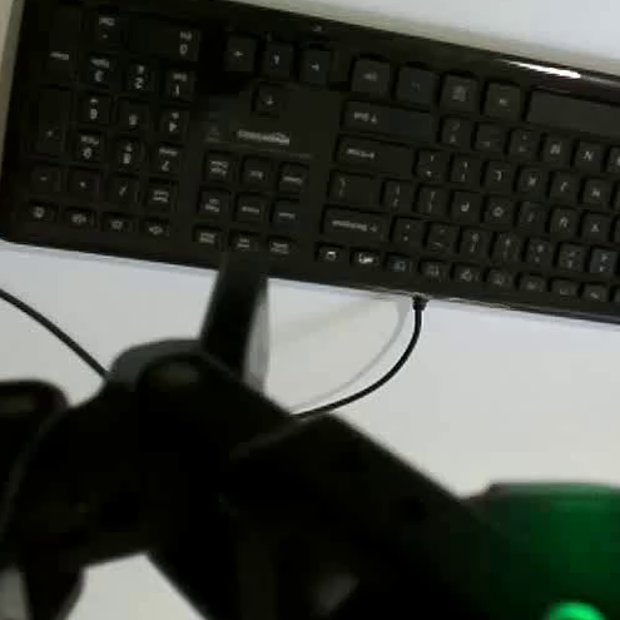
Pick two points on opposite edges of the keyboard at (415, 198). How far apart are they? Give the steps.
Actual span ≈ 13.4 cm
Edges: (402, 292), (439, 43)
Span in the image = sqrt((439 - 402)^2 + (292 - 43)^2) = 252 px
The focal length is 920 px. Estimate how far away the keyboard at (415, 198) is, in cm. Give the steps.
Distance = focal length * actual span / span in the image = 920 * 13.4 / 252 = 48.9 cm
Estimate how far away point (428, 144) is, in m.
0.482
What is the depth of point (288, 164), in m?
0.470
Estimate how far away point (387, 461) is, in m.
0.091
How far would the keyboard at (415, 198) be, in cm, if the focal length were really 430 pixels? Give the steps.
Distance = focal length * actual span / span in the image = 430 * 13.4 / 252 = 22.9 cm
